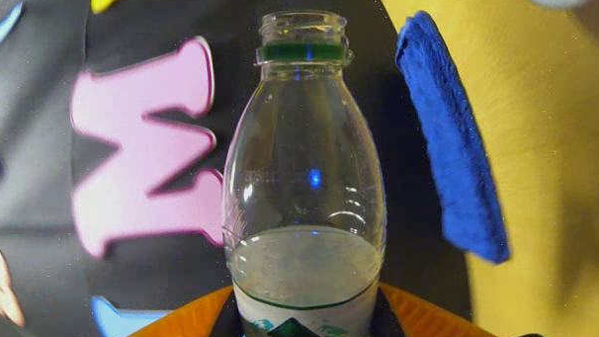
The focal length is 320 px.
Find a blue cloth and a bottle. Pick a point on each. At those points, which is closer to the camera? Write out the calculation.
Blue cloth: at (450, 128), depth ≈ 31.2 cm
Bottle: at (305, 203), depth ≈ 9.6 cm
Compare the depths: 9.6 < 31.2
Answer: bottle
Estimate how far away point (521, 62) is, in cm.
17.6
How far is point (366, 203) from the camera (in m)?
0.101
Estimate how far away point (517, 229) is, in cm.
22.5
